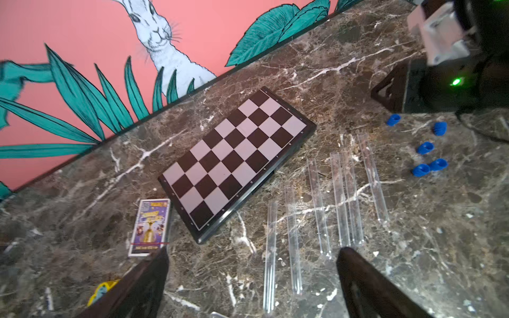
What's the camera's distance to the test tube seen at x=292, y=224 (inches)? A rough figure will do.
12 inches

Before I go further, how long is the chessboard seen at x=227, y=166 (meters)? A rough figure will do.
0.28 meters

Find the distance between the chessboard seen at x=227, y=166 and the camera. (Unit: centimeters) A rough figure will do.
33 centimeters

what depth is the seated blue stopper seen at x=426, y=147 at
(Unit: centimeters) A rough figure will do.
30 centimeters

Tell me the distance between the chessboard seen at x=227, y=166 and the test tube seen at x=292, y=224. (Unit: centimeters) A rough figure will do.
15 centimeters

